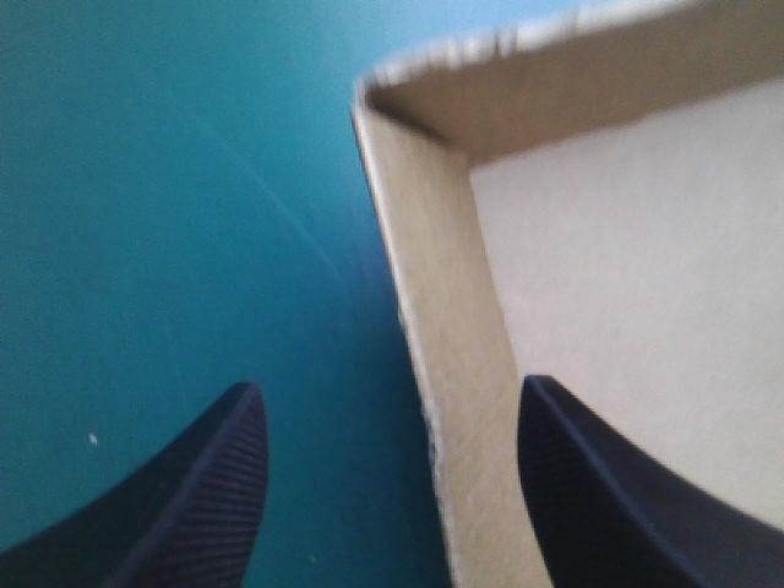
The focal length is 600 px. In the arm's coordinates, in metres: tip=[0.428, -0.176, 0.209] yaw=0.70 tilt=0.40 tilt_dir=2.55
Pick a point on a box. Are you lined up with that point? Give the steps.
Box: pixel (576, 172)
Going straight down, the gripper lands at: (428, 346)
Error right in the picture ≈ 0.061 m
Error up in the picture ≈ 0.068 m
Picture right, in the arm's axes = (cos(yaw), sin(yaw)) = (cos(0.70), sin(0.70)) = (0.765, 0.644)
Picture up, in the arm's axes = (-sin(yaw), cos(yaw)) = (-0.644, 0.765)
Move = error right × picture right + error up × picture up = 0.061 × (0.765, 0.644) + 0.068 × (-0.644, 0.765) = (0.003, 0.091) m
New position = tip + move = (0.428, -0.176) + (0.003, 0.091) = (0.431, -0.085) m
Distance to move = √(0.003² + 0.091²) = 0.091 m
Lined up (within 0.02 m)? 0.091 ≥ 0.02, so no
